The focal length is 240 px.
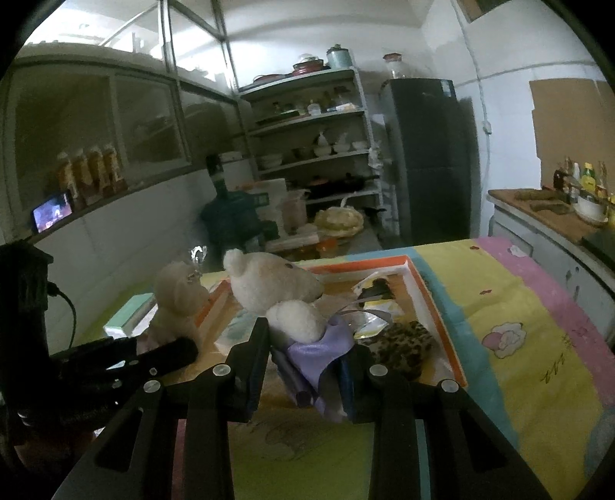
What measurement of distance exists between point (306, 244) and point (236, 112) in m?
1.677

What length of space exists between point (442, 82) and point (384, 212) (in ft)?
4.413

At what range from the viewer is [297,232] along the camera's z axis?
1.364 metres

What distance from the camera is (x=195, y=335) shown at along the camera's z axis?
151 mm

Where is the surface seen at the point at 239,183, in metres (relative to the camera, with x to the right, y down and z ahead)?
(-0.448, -0.558, 1.570)

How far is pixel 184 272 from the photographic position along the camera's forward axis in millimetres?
149

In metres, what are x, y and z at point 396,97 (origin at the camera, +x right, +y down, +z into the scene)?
(0.675, -1.189, 1.302)

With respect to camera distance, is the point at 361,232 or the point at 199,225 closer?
the point at 199,225

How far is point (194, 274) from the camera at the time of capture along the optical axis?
0.152 m

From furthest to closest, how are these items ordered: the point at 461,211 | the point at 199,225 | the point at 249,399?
the point at 461,211 → the point at 199,225 → the point at 249,399

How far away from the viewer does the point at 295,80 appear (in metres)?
1.508

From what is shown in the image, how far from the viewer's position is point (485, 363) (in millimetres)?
165

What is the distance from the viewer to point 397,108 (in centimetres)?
134.9

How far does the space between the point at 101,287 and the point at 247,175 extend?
1457 millimetres

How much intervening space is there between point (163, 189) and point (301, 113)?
144.1 cm

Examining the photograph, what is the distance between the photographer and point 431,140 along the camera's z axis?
1429mm

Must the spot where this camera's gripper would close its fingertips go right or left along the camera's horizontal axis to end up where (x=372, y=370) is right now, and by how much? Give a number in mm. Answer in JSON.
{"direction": "right", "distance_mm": 24}

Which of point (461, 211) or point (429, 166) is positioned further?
point (461, 211)

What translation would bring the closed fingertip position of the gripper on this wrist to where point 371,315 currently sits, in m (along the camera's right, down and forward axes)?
(0.069, 0.017, 0.102)

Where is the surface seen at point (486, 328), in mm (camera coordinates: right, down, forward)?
(207, 74, 200)

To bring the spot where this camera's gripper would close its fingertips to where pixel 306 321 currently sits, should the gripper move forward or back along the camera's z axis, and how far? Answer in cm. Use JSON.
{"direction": "back", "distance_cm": 3.1}

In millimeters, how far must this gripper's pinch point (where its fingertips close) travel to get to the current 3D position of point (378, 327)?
120

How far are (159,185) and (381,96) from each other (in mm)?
1873

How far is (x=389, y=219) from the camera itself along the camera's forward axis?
86.22 inches

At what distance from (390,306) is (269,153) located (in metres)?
2.111

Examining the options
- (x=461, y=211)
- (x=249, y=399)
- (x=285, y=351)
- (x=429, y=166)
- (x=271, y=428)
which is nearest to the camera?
(x=249, y=399)

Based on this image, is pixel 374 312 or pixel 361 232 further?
pixel 361 232
